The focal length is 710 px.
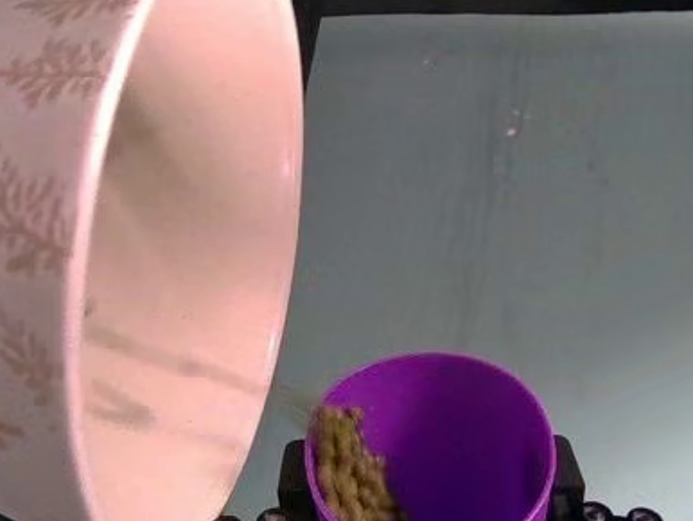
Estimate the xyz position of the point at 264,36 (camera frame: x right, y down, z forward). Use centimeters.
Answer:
(-2.2, -5.9, 18.4)

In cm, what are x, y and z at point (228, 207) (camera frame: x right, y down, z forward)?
(-3.5, -1.6, 21.5)

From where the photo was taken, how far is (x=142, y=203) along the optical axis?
0.698ft

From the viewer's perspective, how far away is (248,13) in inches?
6.88

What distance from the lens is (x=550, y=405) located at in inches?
29.36

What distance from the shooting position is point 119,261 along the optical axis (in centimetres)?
21.1

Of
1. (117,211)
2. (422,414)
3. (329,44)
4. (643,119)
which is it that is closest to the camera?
(422,414)

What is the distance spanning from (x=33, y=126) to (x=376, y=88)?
81.0 centimetres

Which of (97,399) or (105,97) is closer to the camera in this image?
(105,97)

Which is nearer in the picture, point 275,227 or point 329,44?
point 275,227

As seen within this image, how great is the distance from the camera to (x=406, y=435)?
0.171 meters

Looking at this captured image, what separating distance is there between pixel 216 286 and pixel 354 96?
698mm

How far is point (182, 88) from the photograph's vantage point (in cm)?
19.6

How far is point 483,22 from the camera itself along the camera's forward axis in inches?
34.94

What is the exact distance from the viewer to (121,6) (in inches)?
3.87

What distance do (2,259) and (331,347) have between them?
0.701 m

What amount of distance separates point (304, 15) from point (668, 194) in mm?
505

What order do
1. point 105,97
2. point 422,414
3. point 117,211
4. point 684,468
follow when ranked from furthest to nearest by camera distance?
point 684,468 > point 117,211 > point 422,414 > point 105,97

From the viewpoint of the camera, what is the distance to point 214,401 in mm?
197

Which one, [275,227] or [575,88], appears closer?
[275,227]

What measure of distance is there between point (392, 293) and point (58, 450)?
705 mm

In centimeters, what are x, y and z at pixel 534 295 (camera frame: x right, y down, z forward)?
(20.8, 3.8, 78.0)

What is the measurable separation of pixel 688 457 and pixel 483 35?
0.544 m
